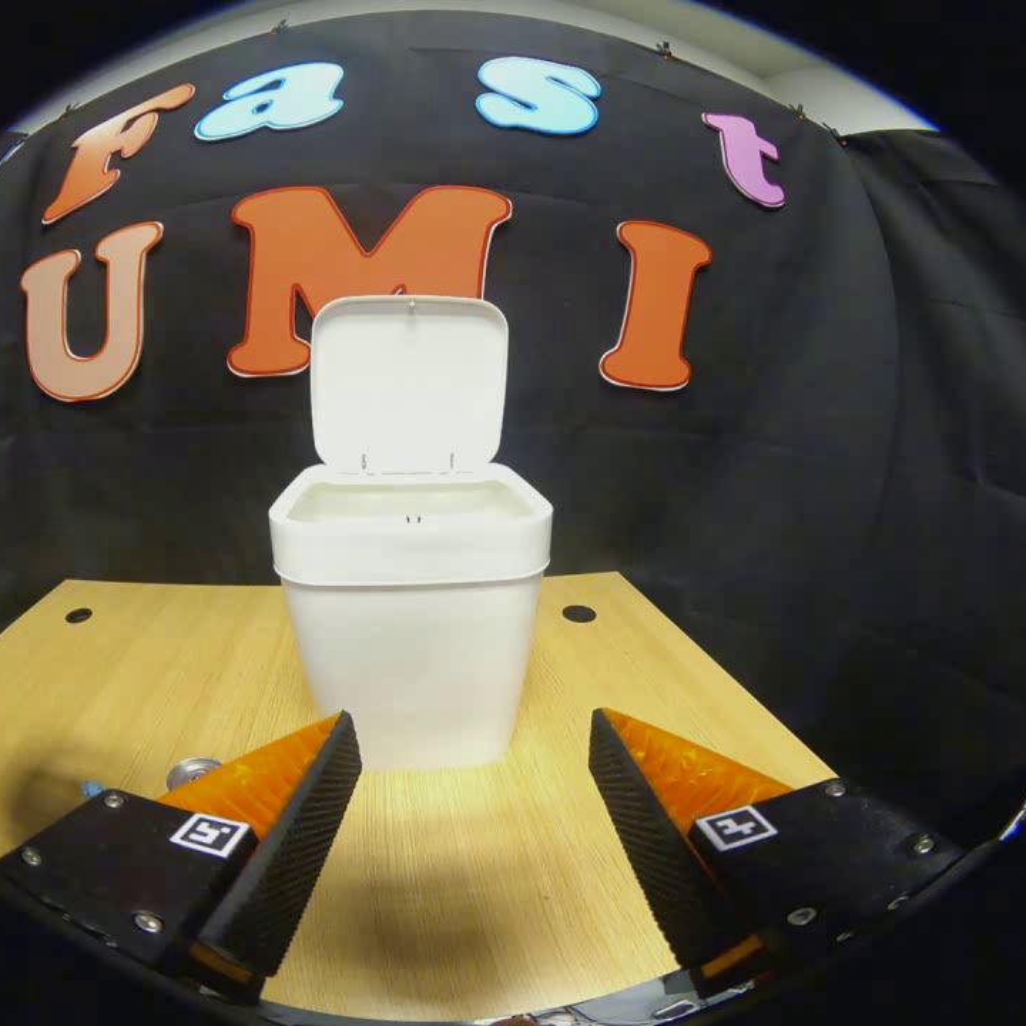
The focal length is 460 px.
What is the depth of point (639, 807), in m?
0.086
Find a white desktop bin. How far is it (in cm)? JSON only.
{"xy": [421, 639], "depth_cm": 29.6}
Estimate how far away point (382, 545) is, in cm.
26.1
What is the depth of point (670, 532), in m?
0.745
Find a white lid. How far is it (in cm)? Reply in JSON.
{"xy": [408, 351], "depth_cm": 39.4}
